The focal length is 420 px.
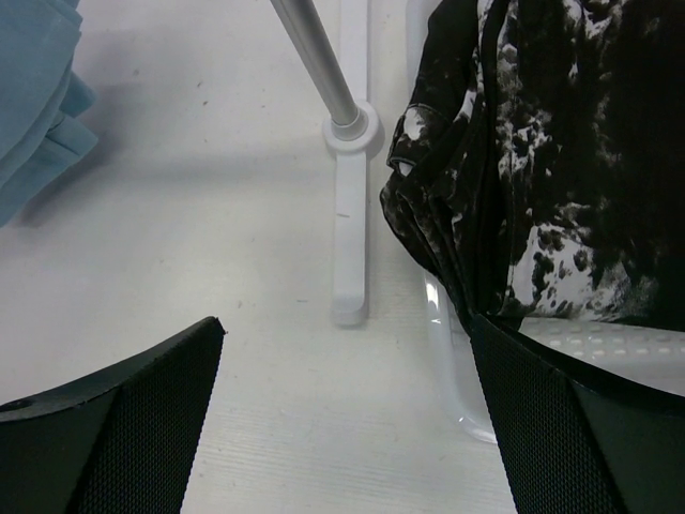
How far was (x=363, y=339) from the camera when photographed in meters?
0.379

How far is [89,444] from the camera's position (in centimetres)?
7.2

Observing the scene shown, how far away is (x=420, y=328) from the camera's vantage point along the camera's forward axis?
371 millimetres

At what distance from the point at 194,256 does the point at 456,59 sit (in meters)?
0.305

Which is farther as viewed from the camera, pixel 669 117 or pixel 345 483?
pixel 345 483

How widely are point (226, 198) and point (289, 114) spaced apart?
0.111 meters

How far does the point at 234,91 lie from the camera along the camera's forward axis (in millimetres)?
464

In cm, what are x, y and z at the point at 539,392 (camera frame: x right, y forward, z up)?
(4.3, 9.6, -2.9)

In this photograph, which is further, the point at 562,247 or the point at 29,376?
the point at 29,376

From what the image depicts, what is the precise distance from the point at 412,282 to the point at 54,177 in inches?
15.15

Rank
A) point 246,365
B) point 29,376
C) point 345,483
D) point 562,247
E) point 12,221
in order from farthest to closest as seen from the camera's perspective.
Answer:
point 12,221 → point 29,376 → point 246,365 → point 345,483 → point 562,247

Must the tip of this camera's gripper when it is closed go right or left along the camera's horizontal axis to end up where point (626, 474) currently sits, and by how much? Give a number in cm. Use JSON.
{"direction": "right", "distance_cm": 4.5}

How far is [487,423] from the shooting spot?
0.849 feet

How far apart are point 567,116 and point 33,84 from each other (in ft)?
1.400

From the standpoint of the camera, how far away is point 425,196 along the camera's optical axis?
227 millimetres

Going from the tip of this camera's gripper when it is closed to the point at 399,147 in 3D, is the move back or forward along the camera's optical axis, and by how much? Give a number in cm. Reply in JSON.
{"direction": "forward", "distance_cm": 10.2}

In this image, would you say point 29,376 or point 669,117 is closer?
point 669,117

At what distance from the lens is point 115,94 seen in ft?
1.630

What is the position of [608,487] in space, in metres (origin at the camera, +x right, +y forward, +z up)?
(0.044, 0.071, -0.038)

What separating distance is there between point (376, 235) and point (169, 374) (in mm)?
304

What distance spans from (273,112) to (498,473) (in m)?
0.402

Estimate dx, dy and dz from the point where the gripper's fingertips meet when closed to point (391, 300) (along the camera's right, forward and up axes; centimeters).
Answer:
(3.8, 23.2, -1.5)

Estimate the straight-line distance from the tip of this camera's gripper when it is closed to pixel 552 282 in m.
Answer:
0.183

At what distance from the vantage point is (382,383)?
1.207 feet

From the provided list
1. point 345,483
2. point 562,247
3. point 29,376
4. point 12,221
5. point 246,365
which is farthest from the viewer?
point 12,221

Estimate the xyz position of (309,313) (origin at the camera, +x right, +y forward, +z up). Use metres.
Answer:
(-0.038, 0.394, -0.046)

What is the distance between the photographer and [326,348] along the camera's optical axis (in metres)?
0.384
